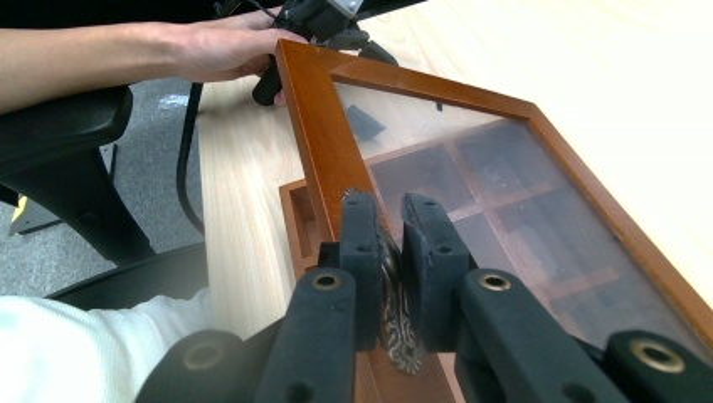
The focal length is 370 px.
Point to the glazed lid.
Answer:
(471, 160)

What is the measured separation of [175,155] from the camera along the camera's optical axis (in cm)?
130.2

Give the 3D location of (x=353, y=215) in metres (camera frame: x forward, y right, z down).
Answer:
(0.094, 0.000, 0.004)

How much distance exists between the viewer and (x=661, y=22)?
386 mm

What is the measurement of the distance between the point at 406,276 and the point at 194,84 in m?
0.367

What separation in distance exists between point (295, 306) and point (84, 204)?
451 mm

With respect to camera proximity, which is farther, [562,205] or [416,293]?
[562,205]

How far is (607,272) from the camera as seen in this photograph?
0.214 m

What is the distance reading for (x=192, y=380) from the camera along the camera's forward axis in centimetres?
5.3

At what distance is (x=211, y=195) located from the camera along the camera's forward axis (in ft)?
1.118

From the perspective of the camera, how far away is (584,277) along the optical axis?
0.207 metres

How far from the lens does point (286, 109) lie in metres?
0.389

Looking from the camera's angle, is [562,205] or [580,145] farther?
[580,145]

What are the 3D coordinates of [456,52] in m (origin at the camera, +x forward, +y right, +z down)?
(0.406, 0.112, -0.166)

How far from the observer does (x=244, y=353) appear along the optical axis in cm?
6.0

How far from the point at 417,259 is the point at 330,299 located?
0.086ft

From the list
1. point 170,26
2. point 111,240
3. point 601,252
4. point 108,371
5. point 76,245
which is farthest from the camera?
point 76,245

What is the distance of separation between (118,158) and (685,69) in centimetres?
154.4
